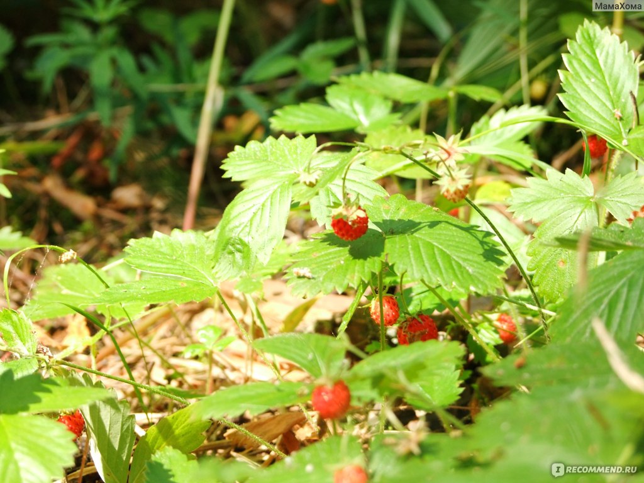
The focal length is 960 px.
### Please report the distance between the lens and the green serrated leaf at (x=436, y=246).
Approximately 30.2 centimeters.

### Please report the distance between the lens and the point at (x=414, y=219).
Approximately 31.4 centimeters.

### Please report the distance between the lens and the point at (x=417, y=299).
Approximately 35.2 centimeters.

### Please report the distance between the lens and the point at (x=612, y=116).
Approximately 33.2 centimeters.

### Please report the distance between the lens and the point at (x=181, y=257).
Approximately 35.2 centimeters.

